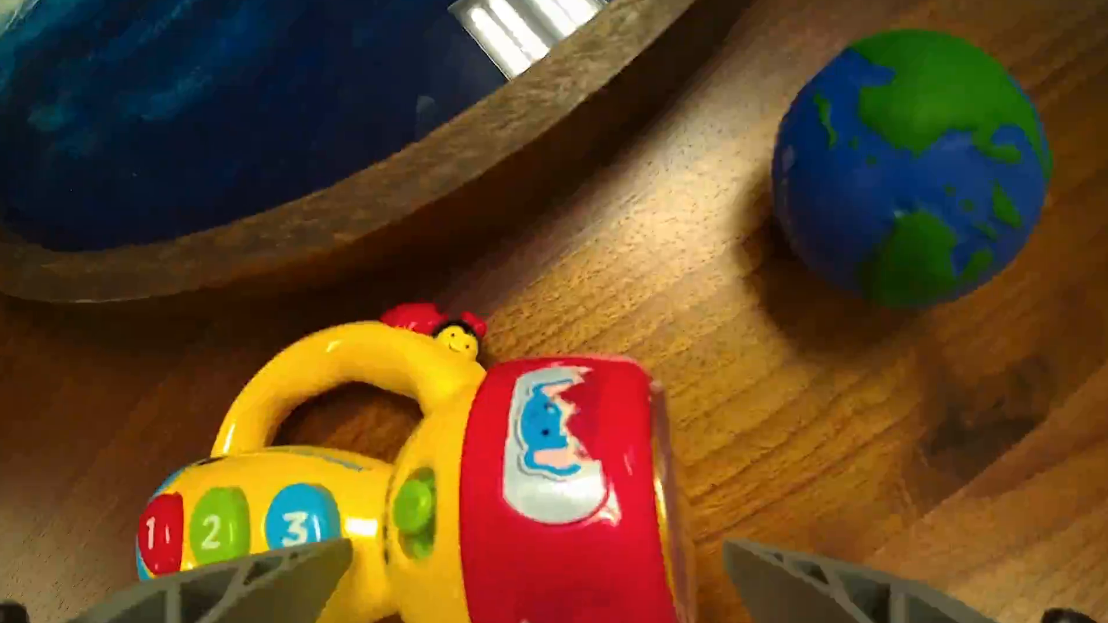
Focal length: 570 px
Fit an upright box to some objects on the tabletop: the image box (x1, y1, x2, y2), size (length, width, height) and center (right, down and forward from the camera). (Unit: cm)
1. blue green globe ball: [773, 30, 1052, 307]; [5.5, 5.0, 6.4]; [7.7, -2.9, 13.6] cm

